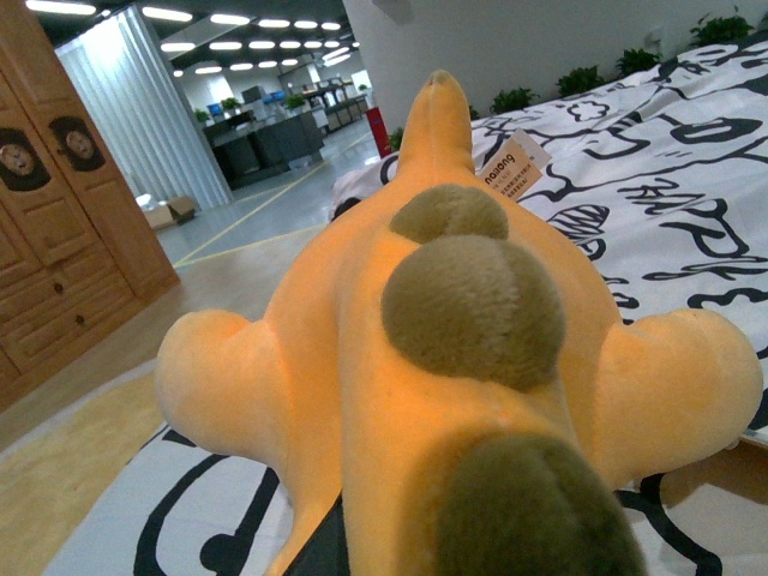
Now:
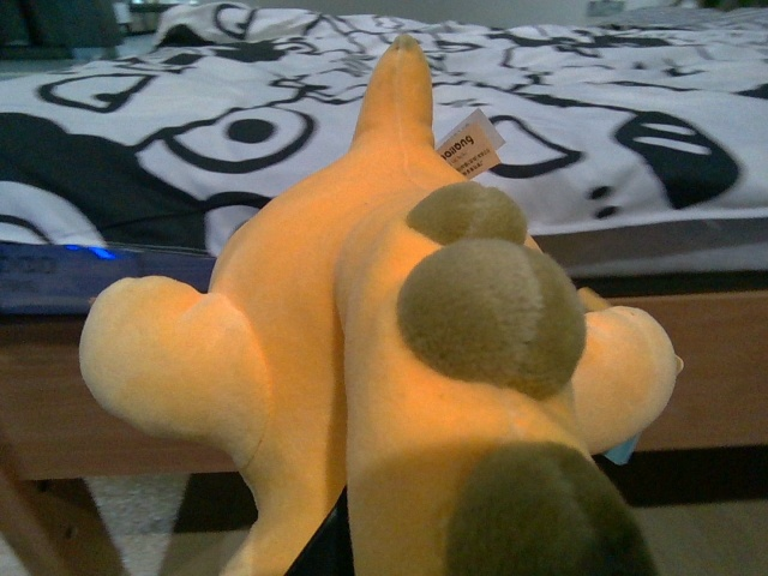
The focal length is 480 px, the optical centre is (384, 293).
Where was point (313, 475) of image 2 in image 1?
moved
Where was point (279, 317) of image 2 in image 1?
moved
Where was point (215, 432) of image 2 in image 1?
moved
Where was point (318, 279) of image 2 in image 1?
moved
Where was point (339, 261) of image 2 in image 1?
moved
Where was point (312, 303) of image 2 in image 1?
moved
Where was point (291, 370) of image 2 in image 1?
moved
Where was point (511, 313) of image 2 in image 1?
moved
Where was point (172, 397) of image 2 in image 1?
moved
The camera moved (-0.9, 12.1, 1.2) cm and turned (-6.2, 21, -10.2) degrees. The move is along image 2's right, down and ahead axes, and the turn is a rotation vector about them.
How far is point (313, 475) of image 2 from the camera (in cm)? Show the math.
Match in image 1: it moved, so can't triangulate
Depth ≈ 11.4 cm
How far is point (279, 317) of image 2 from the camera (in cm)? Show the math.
Match in image 1: it moved, so can't triangulate
Depth ≈ 12.1 cm
